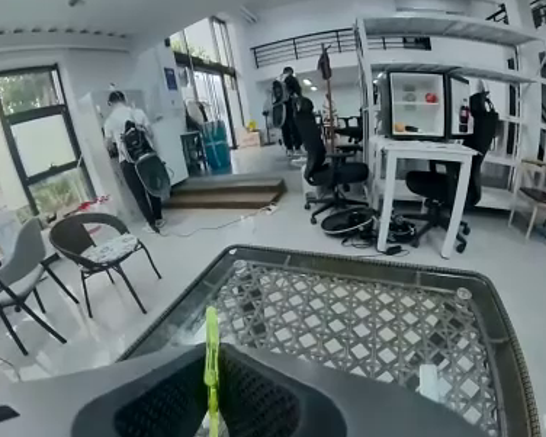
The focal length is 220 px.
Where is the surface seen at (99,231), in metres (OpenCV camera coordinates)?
(-2.042, 0.120, 2.079)

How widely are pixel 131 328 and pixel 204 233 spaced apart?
1204 mm

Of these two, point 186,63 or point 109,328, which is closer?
point 109,328

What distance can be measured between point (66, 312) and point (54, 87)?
3024 millimetres

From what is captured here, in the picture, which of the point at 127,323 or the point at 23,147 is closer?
the point at 127,323

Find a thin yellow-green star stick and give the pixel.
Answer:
[211,344]

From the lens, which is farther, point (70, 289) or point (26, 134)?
point (26, 134)

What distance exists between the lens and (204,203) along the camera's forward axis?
2710mm

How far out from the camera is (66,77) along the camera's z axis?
1.814 meters

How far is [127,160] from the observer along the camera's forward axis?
192.7cm

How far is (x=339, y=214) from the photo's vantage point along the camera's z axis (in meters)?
1.942

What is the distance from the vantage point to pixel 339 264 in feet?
1.570

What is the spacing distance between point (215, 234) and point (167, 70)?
368.0cm

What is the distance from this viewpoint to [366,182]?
2.409 metres

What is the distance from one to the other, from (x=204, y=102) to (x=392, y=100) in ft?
13.854

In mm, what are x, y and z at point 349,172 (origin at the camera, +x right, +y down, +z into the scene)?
(666, -403, 1932)

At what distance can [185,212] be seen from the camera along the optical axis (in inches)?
104.73

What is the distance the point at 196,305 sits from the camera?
0.400 meters
